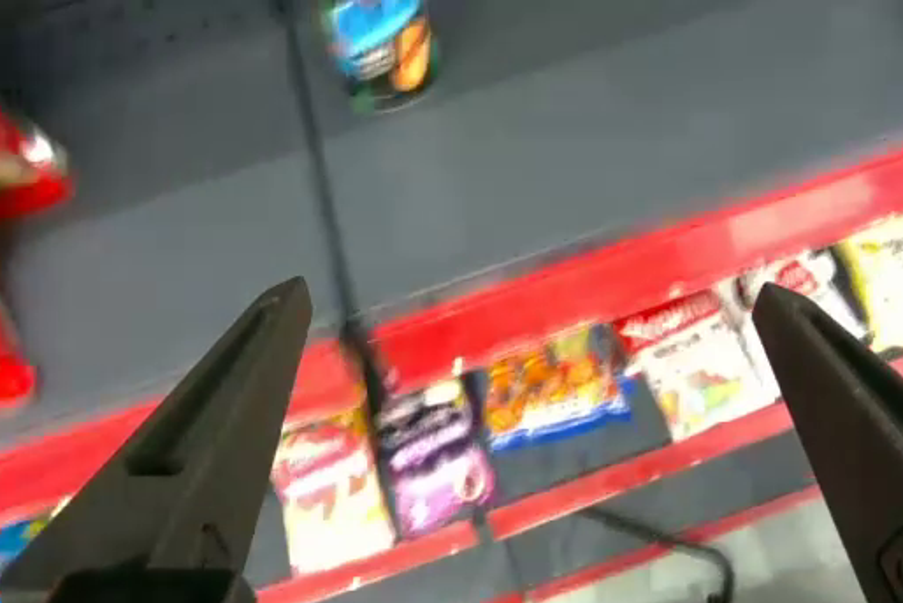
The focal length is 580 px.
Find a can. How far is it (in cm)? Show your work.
Pixel: (378, 29)
Endpoints: (335, 61), (433, 33)
Apparent size = √((433 - 335)² + (61 - 33)²) = 102 px
True size ≈ 6.1 cm
Depth = focal length × true size / apparent size = 580 × 6.1 / 102 = 34.7 cm
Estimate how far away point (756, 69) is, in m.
0.333
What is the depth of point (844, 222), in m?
0.303
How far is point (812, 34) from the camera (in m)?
0.342
